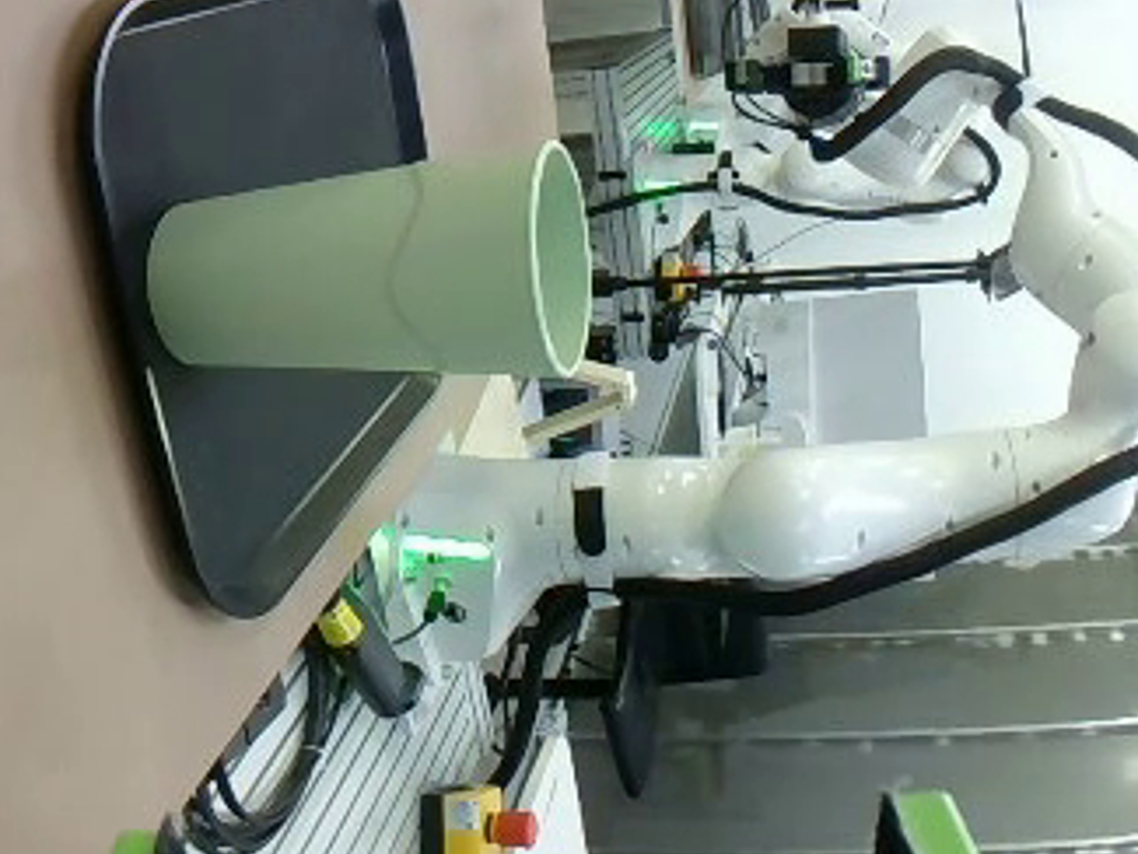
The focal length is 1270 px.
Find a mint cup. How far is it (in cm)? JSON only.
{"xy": [449, 267], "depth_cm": 42.0}
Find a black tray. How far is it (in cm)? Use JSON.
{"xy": [239, 82], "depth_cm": 55.5}
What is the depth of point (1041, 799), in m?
3.645
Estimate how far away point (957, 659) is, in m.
4.257
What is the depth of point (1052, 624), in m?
4.319
